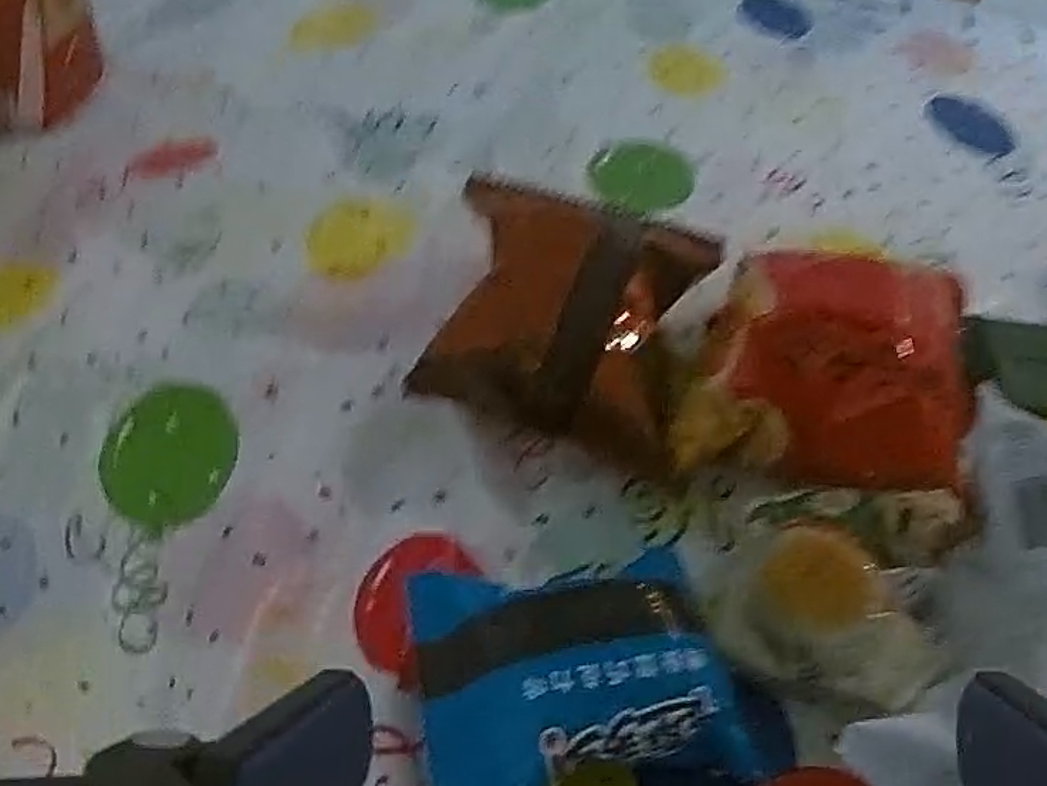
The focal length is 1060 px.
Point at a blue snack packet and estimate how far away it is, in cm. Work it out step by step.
Pixel: (581, 701)
Edge pixels: (419, 720), (714, 649)
Apparent span = √((714 - 419)² + (720 - 649)²) = 303 px
Physical span ≈ 7.0 cm
Depth = focal length × physical span / apparent span = 1060 × 7.0 / 303 = 24.5 cm
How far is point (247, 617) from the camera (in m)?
0.257
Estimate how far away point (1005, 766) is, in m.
0.124
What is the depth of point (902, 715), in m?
0.245
